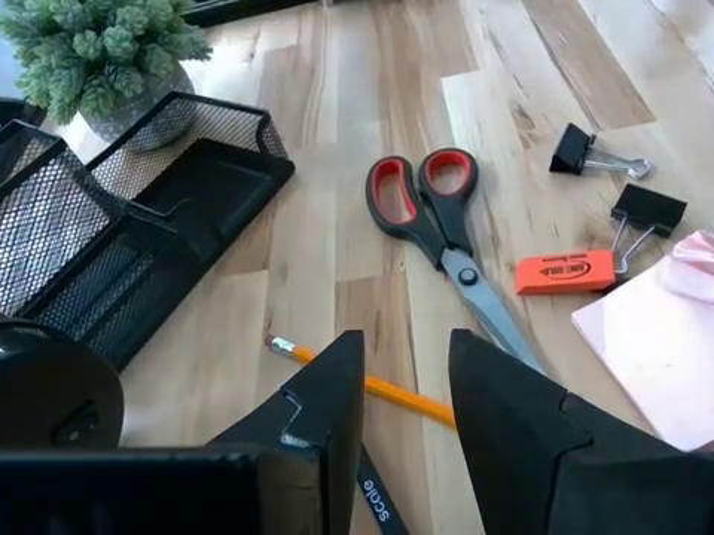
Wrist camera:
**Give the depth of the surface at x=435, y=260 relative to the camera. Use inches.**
10.8 in

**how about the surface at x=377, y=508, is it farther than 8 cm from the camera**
Yes

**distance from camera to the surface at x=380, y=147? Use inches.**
14.1 in

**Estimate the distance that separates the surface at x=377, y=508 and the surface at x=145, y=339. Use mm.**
175 mm

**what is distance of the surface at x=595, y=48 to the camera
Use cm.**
37.2 cm

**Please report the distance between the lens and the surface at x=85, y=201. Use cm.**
30.6 cm

